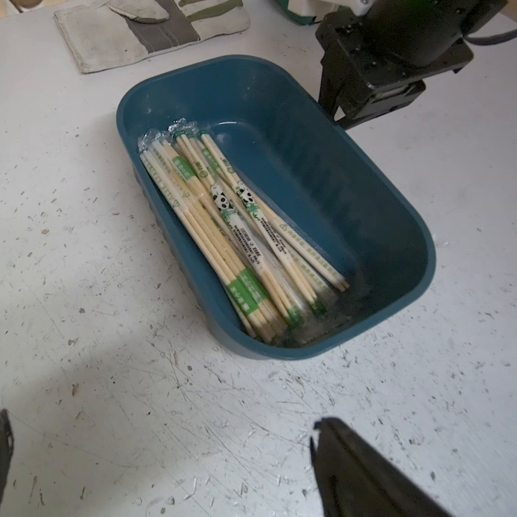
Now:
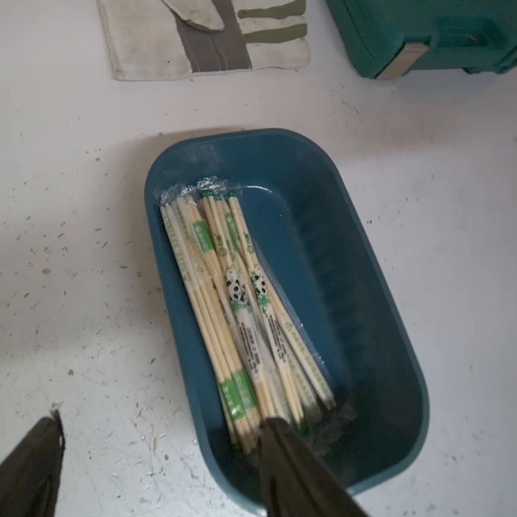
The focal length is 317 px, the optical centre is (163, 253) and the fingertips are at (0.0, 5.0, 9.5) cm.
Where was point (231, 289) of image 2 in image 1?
[218, 201]
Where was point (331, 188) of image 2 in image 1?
[290, 95]
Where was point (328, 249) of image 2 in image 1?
[301, 151]
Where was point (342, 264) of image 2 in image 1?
[317, 154]
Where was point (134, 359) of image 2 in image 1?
[141, 287]
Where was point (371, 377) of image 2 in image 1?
[373, 246]
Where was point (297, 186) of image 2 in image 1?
[259, 108]
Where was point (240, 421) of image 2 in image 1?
[254, 313]
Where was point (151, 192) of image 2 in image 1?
[128, 144]
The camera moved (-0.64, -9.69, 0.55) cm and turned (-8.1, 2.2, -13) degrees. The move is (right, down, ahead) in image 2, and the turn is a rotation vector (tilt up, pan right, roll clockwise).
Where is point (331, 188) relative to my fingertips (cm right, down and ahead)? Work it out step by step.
In image 1: (290, 95)
Lens distortion: small
Corrected for the turn = (290, 95) rotated by (8.1, -2.2, 13) degrees = (325, 73)
Disparity in y = 73 - 188 = -115 px
Pixels from centre = 73 - 253 = -180 px
Depth = (focal length * move down - pixels from centre * move ahead) / disparity = (317 * (-9.69) - (-180) * 0.55) / (-115) = (-3071.73 - (-99)) / (-115) = -2972.73 / (-115) = 25.8 cm
Right of the camera ~ 13.7 cm
Down from the camera ~ -4.9 cm
From the fingertips = (right, down, depth) - fingertips = (13.7, -4.9, 25.8) - (0.0, 5.0, 9.5) = (13.7, -9.9, 16.3) cm
If I closed now, would that point be between the fingertips? no
